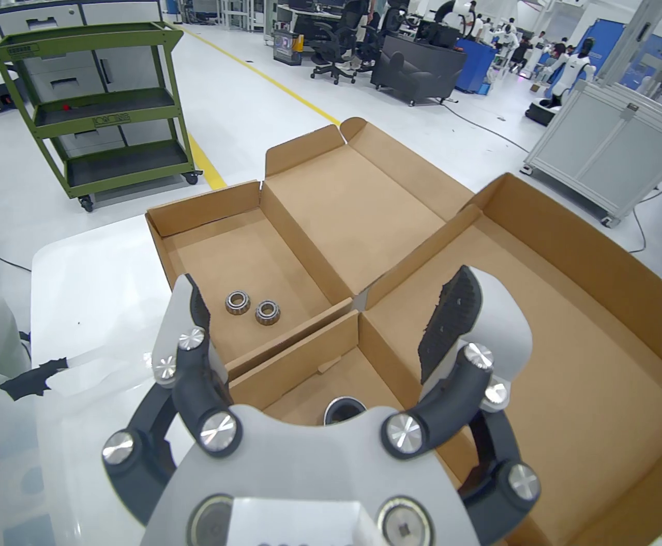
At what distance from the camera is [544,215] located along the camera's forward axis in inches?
9.79

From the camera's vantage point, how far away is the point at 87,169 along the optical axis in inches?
49.34

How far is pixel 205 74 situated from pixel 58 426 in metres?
3.583

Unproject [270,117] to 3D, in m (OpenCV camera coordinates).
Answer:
(-0.462, -1.349, 2.207)

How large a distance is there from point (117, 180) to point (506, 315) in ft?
5.539

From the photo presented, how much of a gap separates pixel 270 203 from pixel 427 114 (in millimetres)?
3331

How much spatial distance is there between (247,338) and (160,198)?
138.8 centimetres

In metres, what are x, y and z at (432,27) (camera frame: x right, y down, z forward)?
(1.288, -2.749, 2.623)

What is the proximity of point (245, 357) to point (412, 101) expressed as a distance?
372.3 centimetres

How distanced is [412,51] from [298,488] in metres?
3.865

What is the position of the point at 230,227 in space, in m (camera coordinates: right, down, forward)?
(-0.180, -0.076, 0.488)

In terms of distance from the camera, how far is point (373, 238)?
1.315 feet

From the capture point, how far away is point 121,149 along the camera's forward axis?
55.01 inches

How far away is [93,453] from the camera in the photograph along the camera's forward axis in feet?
0.861

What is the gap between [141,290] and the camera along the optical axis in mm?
393

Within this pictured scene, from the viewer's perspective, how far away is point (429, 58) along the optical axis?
8.731 feet

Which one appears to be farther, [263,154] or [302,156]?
[263,154]

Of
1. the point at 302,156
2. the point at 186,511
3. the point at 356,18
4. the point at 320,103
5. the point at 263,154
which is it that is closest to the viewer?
the point at 186,511

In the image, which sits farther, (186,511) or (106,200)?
(106,200)

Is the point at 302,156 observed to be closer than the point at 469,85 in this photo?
Yes

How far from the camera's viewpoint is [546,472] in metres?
0.210

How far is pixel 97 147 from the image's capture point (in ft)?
4.328

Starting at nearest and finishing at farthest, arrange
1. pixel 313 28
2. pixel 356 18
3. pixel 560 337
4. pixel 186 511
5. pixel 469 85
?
pixel 186 511 → pixel 560 337 → pixel 356 18 → pixel 313 28 → pixel 469 85
